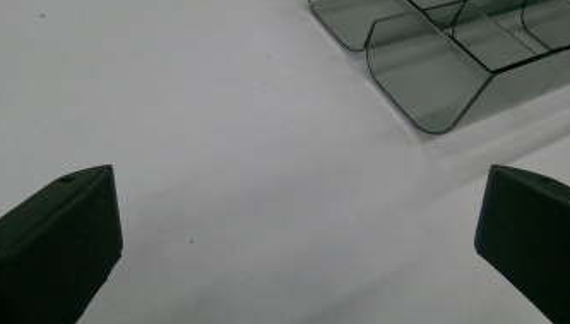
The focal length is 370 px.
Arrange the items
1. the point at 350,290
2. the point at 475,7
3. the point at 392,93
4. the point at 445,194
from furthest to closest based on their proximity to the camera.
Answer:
the point at 475,7
the point at 392,93
the point at 445,194
the point at 350,290

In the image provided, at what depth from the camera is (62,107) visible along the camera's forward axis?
0.157m

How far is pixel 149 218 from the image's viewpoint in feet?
0.437

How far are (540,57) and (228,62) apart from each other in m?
0.132

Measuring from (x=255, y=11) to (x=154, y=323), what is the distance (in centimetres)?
17.1

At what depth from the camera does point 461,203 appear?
6.11 inches

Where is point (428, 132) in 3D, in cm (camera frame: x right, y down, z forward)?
(6.5, -1.3, 17.1)

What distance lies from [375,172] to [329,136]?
26 mm

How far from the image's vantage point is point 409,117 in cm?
17.7

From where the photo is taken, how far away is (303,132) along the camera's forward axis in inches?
6.54

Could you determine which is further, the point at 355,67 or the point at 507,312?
the point at 355,67

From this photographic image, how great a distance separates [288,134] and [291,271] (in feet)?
0.202

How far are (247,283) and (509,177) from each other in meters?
0.084

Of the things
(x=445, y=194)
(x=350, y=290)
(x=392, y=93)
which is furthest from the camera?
(x=392, y=93)

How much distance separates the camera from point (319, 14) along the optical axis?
0.707ft

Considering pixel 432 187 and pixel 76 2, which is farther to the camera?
pixel 76 2

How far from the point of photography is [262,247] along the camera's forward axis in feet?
0.435

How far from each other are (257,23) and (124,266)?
0.146 metres

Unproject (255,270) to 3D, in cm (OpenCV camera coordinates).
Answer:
(-1.0, 3.7, 12.8)

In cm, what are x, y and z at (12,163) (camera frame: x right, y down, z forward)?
(-10.4, 0.1, 13.8)

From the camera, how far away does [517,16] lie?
233mm

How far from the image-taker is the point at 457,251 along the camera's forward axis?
14.2 cm

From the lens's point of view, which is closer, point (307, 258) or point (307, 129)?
point (307, 258)
